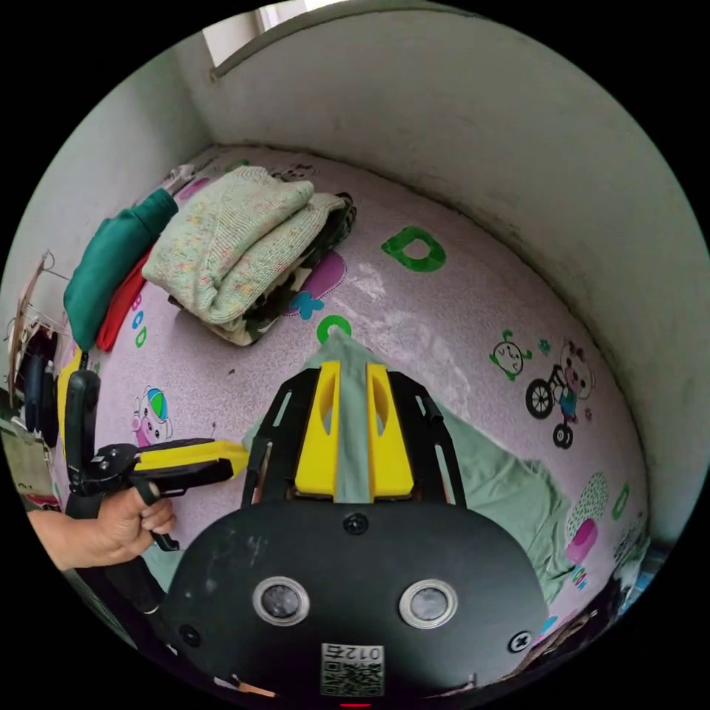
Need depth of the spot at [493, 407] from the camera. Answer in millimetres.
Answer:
219 mm
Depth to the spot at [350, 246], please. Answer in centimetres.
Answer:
30.7 cm
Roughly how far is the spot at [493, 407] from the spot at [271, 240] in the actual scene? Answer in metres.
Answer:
0.331 m
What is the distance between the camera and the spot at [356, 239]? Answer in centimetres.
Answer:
31.2 cm
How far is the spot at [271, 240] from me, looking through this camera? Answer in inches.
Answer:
8.1 in
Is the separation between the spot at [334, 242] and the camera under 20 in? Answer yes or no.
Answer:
yes
